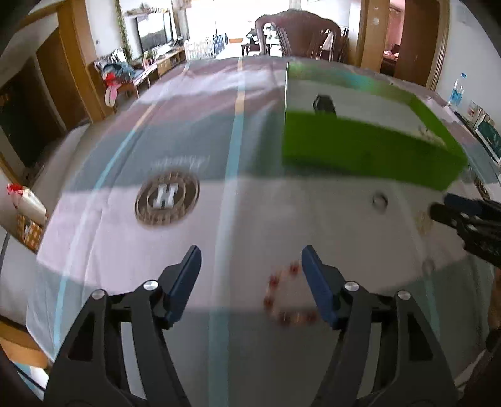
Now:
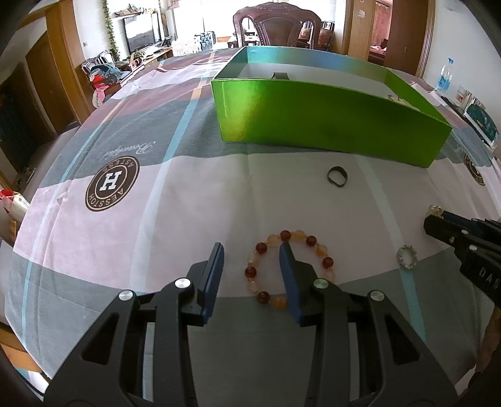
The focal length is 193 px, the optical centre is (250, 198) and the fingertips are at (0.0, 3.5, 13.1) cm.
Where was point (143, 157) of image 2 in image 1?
[199, 172]
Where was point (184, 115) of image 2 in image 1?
[234, 131]
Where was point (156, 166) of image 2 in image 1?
[218, 183]
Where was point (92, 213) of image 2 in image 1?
[147, 229]
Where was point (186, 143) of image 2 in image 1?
[246, 162]
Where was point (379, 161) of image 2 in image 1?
[407, 185]
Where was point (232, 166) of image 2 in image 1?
[294, 188]
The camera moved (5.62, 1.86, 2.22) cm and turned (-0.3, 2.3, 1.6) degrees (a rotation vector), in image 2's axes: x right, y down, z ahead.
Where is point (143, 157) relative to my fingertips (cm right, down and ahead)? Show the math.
In image 1: (199, 172)
Lens distortion: too large to triangulate
Depth by eye ≈ 19.8 cm
Right of the camera ≈ -12.6 cm
Down from the camera ≈ -4.9 cm
Offset = (right, down, depth) − fingertips = (-12.6, -4.9, 19.8) − (0.0, 3.5, 13.1) = (-12.6, -8.4, 6.7) cm
Between the fingers? no
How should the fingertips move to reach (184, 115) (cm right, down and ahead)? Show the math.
In image 1: (234, 131)
Lens distortion: too large to triangulate
Depth by eye ≈ 24.6 cm
Right of the camera ≈ -9.4 cm
Down from the camera ≈ -11.8 cm
Offset = (right, down, depth) − fingertips = (-9.4, -11.8, 24.6) − (0.0, 3.5, 13.1) = (-9.4, -15.3, 11.5) cm
Between the fingers? no
